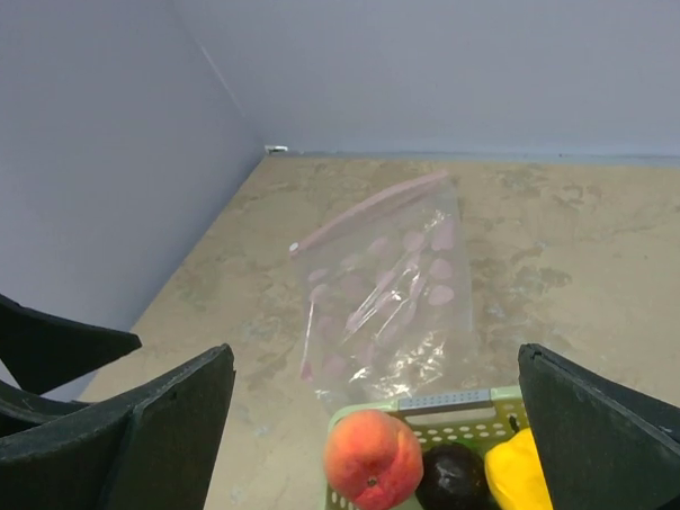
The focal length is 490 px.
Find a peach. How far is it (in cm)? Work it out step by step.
Position in the image: (374, 452)
Opposite edges: (333, 429), (414, 491)
Apparent size = sqrt((414 - 333)^2 + (491 - 429)^2) = 102 px
Physical size: about 7.7 cm
Depth = focal length * physical size / apparent size = 490 * 7.7 / 102 = 37.0 cm
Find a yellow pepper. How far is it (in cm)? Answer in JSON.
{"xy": [513, 466], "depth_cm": 37.2}
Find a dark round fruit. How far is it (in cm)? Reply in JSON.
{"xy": [454, 485], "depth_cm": 38.8}
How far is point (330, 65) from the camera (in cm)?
73.6
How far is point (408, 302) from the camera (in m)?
0.573
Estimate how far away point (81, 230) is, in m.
0.704
